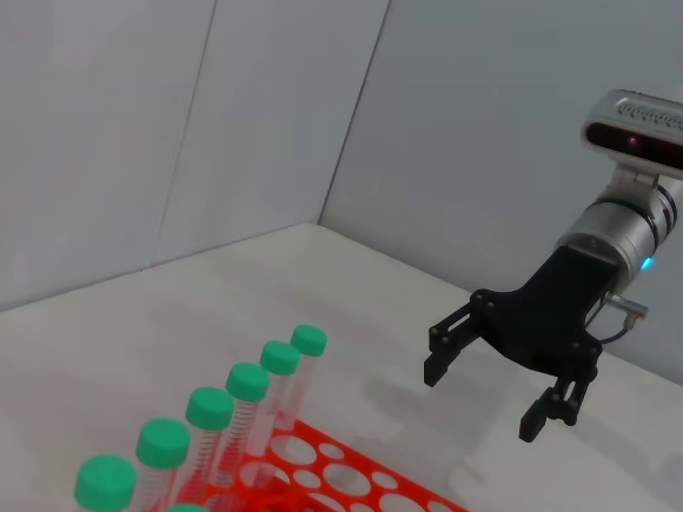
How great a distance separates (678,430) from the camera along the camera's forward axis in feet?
2.38

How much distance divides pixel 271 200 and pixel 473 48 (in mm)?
308

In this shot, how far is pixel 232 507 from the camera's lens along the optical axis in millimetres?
376

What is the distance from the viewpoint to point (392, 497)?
17.64 inches

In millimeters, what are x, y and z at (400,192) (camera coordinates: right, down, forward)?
(78, -84, 949)

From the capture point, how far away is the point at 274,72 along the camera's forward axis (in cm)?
72.9

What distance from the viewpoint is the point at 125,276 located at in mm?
645

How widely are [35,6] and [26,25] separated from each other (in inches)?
0.51

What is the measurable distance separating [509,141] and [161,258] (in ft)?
1.47

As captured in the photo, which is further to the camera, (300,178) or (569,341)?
(300,178)

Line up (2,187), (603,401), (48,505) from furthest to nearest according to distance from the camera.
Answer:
(603,401) > (2,187) > (48,505)

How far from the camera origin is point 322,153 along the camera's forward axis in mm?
920

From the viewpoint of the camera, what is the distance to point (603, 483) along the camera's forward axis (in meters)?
0.58

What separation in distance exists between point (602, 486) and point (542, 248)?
0.37 m

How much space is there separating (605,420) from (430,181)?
373 millimetres

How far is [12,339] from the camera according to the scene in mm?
495

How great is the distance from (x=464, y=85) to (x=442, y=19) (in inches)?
3.32

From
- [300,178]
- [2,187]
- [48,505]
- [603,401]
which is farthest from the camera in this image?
[300,178]

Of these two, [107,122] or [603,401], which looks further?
[603,401]

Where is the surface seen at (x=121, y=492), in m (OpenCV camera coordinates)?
(-0.076, 0.082, 0.247)

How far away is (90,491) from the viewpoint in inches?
9.59

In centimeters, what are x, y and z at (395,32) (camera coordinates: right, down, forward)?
(6.7, -28.3, 91.2)

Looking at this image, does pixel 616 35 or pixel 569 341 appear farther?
pixel 616 35
